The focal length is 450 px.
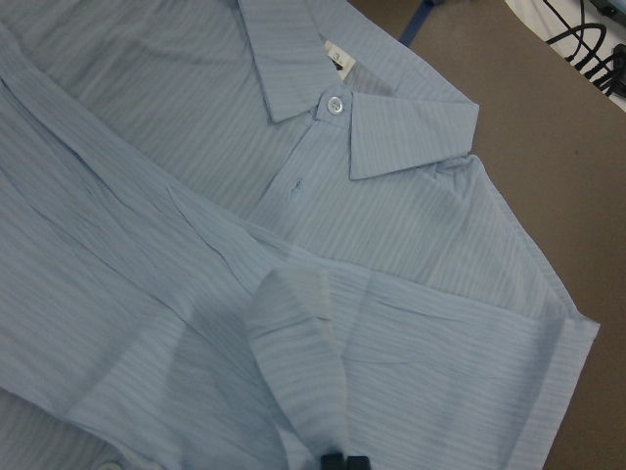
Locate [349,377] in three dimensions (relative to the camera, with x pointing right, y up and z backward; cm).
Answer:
(2.2, -8.7, -28.2)

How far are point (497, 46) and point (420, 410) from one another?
0.303 metres

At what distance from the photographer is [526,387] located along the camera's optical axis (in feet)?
1.063

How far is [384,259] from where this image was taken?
1.014 feet

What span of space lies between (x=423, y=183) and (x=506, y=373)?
0.489ft

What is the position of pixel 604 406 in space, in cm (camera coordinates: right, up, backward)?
(23.2, -13.4, -36.0)

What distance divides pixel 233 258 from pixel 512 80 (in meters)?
0.286

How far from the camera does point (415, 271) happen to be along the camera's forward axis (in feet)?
1.036

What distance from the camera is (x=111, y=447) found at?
0.229 metres

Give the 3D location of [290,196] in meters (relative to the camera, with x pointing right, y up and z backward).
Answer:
(-0.014, 0.026, -0.291)

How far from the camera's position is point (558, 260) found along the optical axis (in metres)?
0.369

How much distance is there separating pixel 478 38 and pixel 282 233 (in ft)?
0.811

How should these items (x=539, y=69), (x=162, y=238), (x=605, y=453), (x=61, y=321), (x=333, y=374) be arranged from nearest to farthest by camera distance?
(x=333, y=374), (x=61, y=321), (x=162, y=238), (x=605, y=453), (x=539, y=69)

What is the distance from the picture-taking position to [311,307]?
206 millimetres

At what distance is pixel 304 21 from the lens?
1.035 feet

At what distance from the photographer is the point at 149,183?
0.855 feet

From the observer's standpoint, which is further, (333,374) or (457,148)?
(457,148)

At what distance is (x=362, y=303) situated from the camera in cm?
29.6

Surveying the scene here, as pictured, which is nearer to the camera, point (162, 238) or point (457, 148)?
point (162, 238)

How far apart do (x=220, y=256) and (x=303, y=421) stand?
0.118 meters

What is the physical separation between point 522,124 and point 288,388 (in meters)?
0.311

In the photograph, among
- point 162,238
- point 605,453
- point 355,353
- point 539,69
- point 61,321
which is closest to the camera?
point 61,321

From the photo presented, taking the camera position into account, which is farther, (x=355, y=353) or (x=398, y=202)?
(x=398, y=202)
